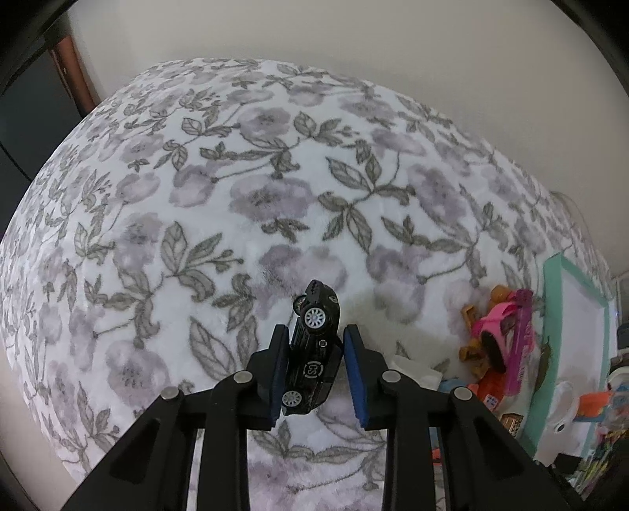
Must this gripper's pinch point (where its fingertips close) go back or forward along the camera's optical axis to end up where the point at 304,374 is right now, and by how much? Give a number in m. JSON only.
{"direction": "back", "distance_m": 0.024}

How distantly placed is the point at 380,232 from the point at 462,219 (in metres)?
0.099

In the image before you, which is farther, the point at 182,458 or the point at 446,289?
the point at 446,289

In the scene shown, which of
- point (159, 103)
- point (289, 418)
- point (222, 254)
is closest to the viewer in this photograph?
point (289, 418)

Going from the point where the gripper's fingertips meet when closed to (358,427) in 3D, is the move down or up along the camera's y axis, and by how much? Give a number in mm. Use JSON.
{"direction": "down", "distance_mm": 78}

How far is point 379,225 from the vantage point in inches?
7.93

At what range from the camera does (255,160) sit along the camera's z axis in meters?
0.220

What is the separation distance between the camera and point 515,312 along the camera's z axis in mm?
129

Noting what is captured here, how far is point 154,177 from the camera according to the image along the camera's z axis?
0.210 metres

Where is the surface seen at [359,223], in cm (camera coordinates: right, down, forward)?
(3.9, -4.0, 20.0)

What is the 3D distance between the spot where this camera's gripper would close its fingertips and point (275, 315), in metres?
0.048

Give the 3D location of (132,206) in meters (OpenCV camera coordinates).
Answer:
(-0.191, -0.067, 0.195)

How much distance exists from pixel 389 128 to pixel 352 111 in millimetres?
53

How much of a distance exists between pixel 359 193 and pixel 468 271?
12.6 centimetres

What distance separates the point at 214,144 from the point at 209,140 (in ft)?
0.037

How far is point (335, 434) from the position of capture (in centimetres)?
14.2

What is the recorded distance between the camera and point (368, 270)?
0.186 m

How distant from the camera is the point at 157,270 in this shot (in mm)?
174

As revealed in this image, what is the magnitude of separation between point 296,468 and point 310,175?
247 mm

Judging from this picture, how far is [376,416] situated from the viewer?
2.46 inches

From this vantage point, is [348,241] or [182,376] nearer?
[182,376]

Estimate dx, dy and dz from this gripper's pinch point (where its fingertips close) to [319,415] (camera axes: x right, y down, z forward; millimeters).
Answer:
(4, 67, 16)

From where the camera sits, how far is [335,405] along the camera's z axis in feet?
0.493

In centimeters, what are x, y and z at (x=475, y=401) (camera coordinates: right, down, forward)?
(5.2, 4.2, 5.6)

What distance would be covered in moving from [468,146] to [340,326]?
1.014 feet

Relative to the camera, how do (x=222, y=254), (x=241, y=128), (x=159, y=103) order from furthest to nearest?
1. (x=159, y=103)
2. (x=241, y=128)
3. (x=222, y=254)

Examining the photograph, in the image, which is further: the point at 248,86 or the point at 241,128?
the point at 248,86
